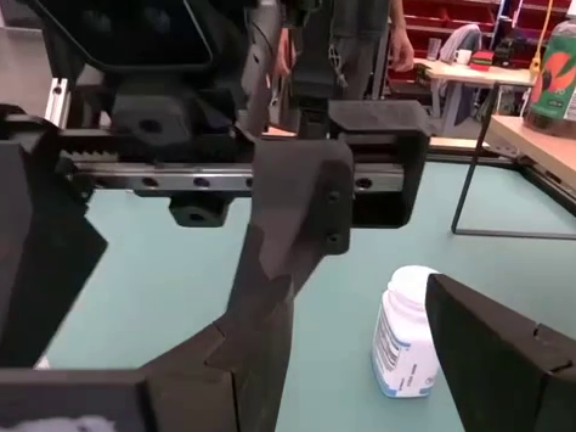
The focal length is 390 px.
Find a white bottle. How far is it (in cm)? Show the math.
Position in the image: (405, 358)
Endpoints: (403, 268), (406, 397)
Size in the image = √((406 - 403)² + (397 - 268)²) = 129 px
Actual size ≈ 9.0 cm
Distance from the camera = focal length × actual size / size in the image = 390 × 9.0 / 129 = 27.2 cm
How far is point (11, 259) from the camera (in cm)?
12.2
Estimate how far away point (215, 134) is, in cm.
14.3
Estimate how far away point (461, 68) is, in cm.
253.1
